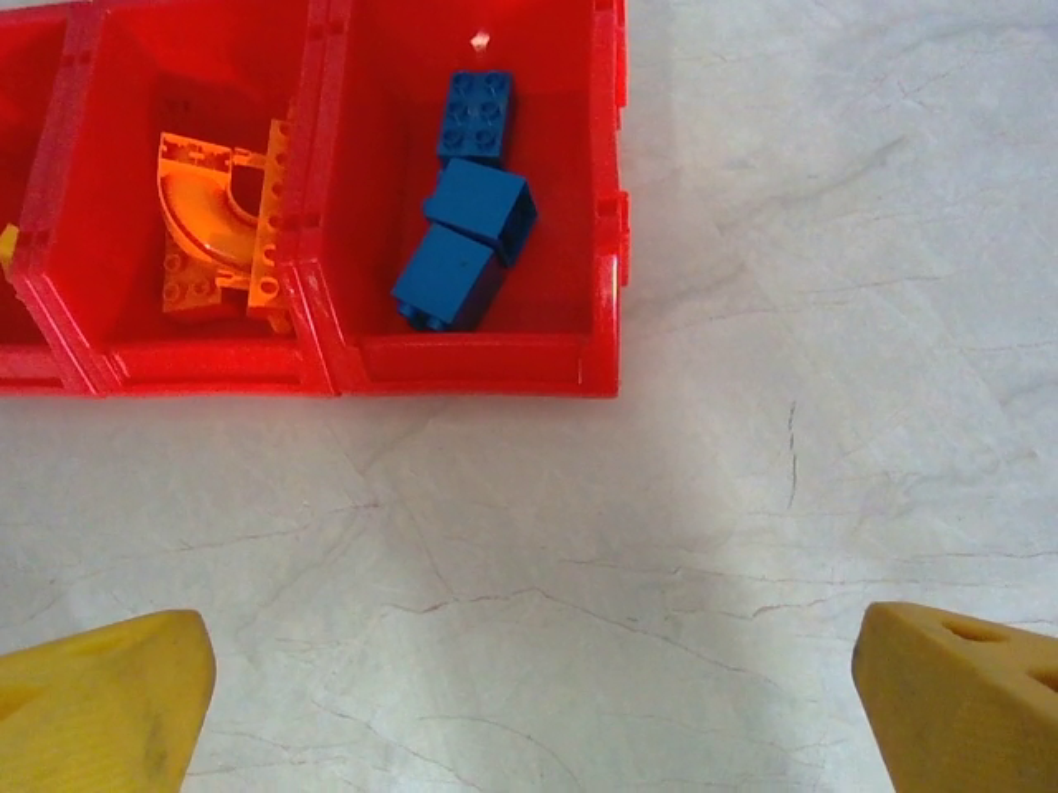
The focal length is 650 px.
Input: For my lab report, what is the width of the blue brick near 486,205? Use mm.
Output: Approx. 47 mm.
